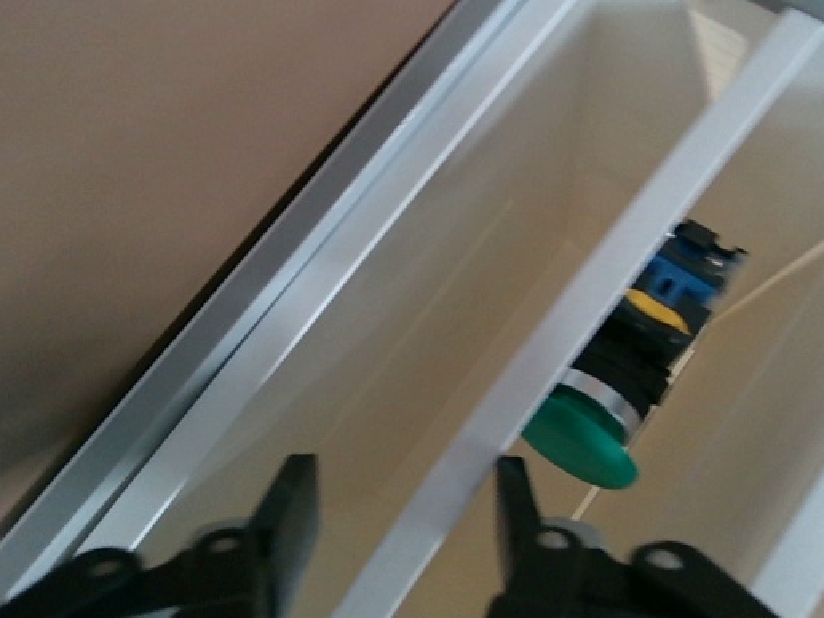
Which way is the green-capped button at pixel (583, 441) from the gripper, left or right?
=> Right
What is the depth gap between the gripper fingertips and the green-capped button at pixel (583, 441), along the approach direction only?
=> 2.0 centimeters
